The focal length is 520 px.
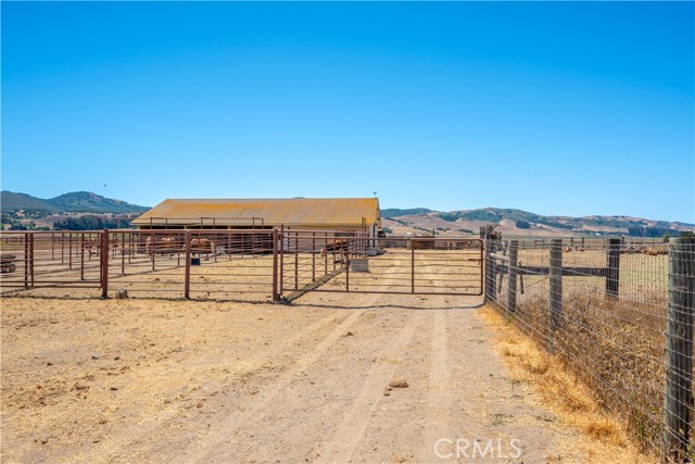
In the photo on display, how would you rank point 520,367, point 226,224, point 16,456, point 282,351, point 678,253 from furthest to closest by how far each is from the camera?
point 226,224 > point 282,351 > point 520,367 > point 16,456 > point 678,253

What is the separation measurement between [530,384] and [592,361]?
0.83m

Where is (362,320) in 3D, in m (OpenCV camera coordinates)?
(0.32, 1.91, 11.37)

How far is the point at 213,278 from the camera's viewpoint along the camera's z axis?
19.2m

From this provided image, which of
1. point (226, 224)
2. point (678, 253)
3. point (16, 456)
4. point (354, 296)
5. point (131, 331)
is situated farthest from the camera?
point (226, 224)

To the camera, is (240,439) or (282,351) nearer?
(240,439)

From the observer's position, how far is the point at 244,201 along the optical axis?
50.4 m

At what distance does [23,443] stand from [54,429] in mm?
322

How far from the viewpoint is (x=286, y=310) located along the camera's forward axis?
41.6 feet

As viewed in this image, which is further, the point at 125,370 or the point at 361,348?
the point at 361,348

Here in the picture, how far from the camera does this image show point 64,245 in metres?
21.7

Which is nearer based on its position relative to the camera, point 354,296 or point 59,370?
point 59,370

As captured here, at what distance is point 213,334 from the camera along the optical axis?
9812mm

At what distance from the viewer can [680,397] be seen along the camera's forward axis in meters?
3.85

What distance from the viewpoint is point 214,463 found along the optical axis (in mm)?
4332

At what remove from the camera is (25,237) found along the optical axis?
1639cm

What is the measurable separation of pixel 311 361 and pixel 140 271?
16.6m

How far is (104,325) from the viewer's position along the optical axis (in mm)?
10602

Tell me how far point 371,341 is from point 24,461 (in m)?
5.65

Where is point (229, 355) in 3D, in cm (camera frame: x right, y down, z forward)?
(-183, 192, 812)

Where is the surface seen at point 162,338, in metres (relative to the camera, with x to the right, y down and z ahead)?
(-3.33, 1.91, 9.39)

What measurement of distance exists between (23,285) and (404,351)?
48.7 feet

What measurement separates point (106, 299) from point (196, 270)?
8494 mm
